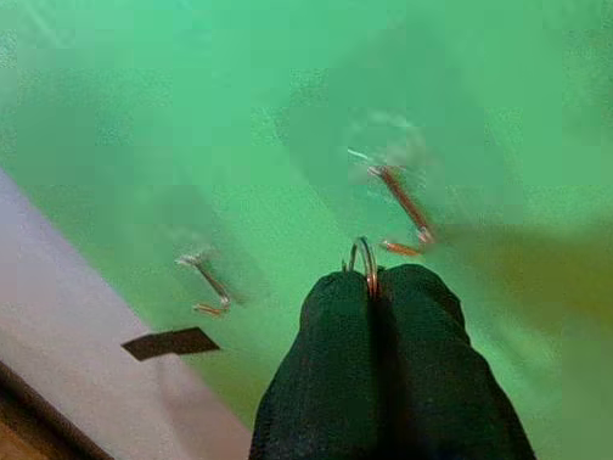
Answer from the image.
From where the picture was taken, the spot at pixel (195,242) is about 183 mm away.
Of the spot at pixel (547,226) and the spot at pixel (432,310), the camera is closer to the spot at pixel (432,310).
In this image, the depth of the spot at pixel (138,95) is roughly 148 mm.
Of the spot at pixel (168,173) and the spot at pixel (366,145), the lower depth value goes to the spot at pixel (366,145).
The image puts the spot at pixel (518,65) at a depth of 87 mm.
distance from the spot at pixel (547,226) to the spot at pixel (366,145) is roughly 44 mm
